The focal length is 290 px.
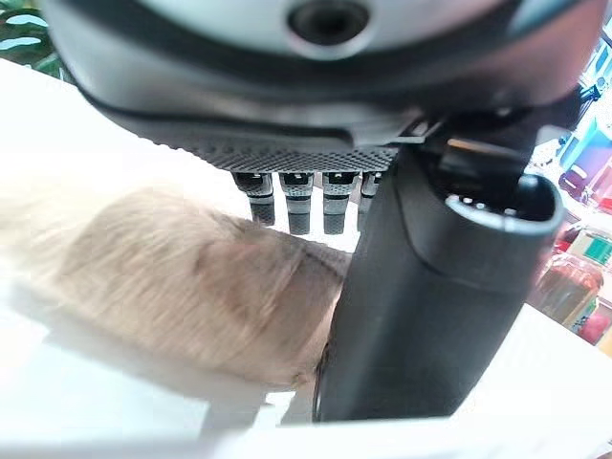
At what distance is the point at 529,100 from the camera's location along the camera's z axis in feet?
0.176

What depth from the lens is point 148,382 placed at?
0.110 meters

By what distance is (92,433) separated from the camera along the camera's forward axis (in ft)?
0.311

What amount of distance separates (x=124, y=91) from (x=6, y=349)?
0.403 feet

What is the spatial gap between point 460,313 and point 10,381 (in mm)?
150

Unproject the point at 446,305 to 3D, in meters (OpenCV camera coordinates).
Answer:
(0.026, 0.013, 0.061)

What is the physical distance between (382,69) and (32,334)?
6.10 inches

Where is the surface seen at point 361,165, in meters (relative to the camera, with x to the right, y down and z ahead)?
(0.011, -0.021, 0.081)

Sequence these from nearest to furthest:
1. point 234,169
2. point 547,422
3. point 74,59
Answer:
point 74,59 < point 234,169 < point 547,422

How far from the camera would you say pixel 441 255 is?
56 millimetres

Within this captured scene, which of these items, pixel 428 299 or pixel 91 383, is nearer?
pixel 428 299

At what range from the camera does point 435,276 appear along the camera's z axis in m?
0.059

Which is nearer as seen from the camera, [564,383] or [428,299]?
[428,299]

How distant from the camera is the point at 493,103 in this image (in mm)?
53

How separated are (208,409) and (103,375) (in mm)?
42

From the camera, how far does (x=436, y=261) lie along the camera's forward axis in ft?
0.187

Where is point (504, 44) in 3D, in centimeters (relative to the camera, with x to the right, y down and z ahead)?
(2.8, -3.0, 4.4)

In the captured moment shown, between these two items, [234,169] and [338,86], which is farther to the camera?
[234,169]

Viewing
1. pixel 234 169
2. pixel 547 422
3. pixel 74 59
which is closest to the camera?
pixel 74 59

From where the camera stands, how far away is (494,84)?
0.050 m

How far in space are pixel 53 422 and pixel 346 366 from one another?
0.101m

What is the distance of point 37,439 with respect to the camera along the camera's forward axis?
0.291ft

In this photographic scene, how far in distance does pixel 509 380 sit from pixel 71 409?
0.224 metres
